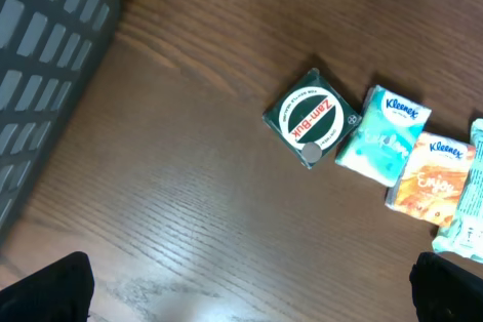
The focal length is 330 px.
Query: What width must the gripper clear to close on the dark green box at [311, 118]? Measure in cm. Use a full sentence.
Result: The true width of the dark green box at [311, 118] is 6.0 centimetres.
Query: How long is the teal tissue pack at [376, 150], as best you can tell? Measure in cm. Use a full sentence.
Result: In real life, the teal tissue pack at [376, 150] is about 7.2 centimetres long.
Query: Would a 7.9 centimetres slot accommodate the teal tissue pack at [376, 150] widthwise? Reply YES or NO.
Result: YES
Query: How far is the teal tissue pack at [376, 150] located from the dark green box at [311, 118]? Measure in cm. Use a full sentence.
Result: The dark green box at [311, 118] lies at a distance from the teal tissue pack at [376, 150] of about 6.1 centimetres.
